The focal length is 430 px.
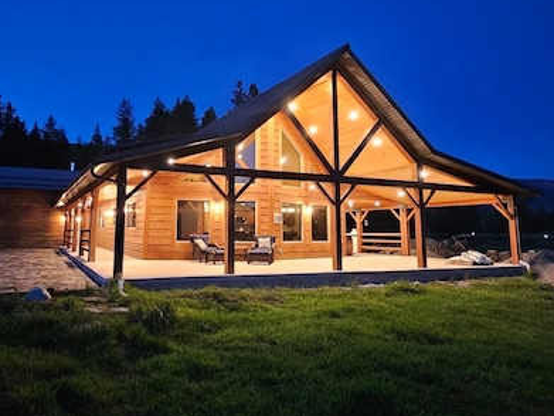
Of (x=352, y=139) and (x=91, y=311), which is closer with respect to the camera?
(x=91, y=311)

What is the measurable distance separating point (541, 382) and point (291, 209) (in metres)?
12.2

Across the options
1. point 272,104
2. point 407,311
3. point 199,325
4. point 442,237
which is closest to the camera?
point 199,325

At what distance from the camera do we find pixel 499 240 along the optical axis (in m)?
36.0

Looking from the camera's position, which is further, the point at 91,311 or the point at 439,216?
the point at 439,216

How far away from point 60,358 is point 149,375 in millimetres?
917

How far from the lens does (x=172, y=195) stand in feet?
47.4

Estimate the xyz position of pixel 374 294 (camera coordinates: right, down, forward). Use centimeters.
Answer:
(189, 169, 898)

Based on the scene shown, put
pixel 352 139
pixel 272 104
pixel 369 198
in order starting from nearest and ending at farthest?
pixel 272 104
pixel 352 139
pixel 369 198

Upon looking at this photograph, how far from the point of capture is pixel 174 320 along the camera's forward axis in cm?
578

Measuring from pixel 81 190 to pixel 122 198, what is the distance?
534cm

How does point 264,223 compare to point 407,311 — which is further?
point 264,223

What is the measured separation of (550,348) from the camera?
19.3ft

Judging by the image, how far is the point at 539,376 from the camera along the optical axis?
15.3 ft

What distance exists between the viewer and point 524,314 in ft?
26.3

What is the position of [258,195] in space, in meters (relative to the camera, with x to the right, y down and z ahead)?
(-0.71, -0.48, 15.41)

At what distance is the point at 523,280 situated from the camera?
12262 millimetres

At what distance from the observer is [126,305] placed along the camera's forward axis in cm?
672

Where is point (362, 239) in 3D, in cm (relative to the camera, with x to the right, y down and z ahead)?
(403, 146, 2168)

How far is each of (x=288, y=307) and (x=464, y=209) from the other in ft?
157

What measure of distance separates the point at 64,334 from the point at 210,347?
168 cm

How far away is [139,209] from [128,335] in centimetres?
1054

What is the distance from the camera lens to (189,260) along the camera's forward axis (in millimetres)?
14262
